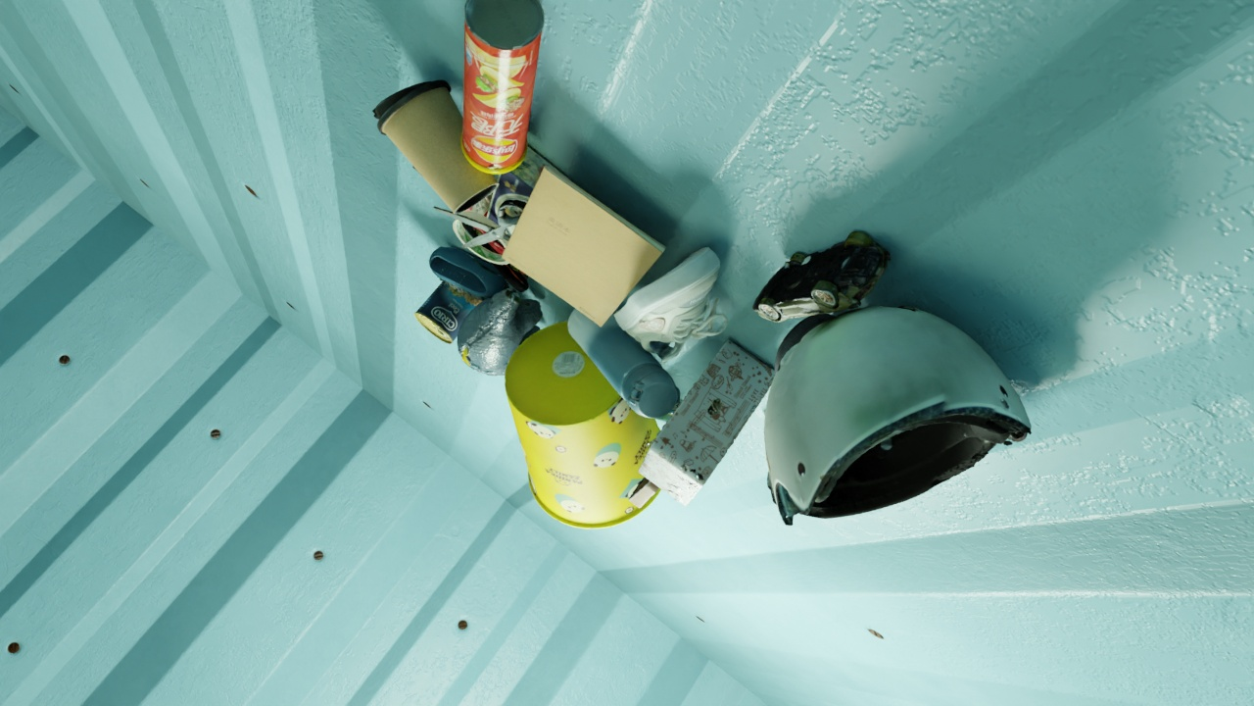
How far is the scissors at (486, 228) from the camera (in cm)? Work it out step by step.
Opposite edges: (437, 210), (518, 219)
True size across the line of sight: about 9.7 cm
Apparent size = sqrt((518 - 437)^2 + (219 - 210)^2) = 81 px
Focal length: about 900 px
Distance = focal length * true size / apparent size = 900 * 9.7 / 81 = 107.8 cm
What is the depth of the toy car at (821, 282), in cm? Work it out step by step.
Opposite edges: (753, 307), (889, 257)
True size across the line of sight: about 13.0 cm
Apparent size = sqrt((889 - 753)^2 + (307 - 257)^2) = 145 px
Distance = focal length * true size / apparent size = 900 * 13.0 / 145 = 80.7 cm
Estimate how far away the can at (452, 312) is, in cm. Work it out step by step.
Opposite edges: (462, 289), (431, 334)
True size across the line of sight: about 8.7 cm
Apparent size = sqrt((462 - 431)^2 + (334 - 289)^2) = 55 px
Distance = focal length * true size / apparent size = 900 * 8.7 / 55 = 142.4 cm
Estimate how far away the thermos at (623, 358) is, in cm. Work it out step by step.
Opposite edges: (574, 309), (669, 414)
True size across the line of sight: about 17.9 cm
Apparent size = sqrt((669 - 574)^2 + (414 - 309)^2) = 142 px
Distance = focal length * true size / apparent size = 900 * 17.9 / 142 = 113.5 cm
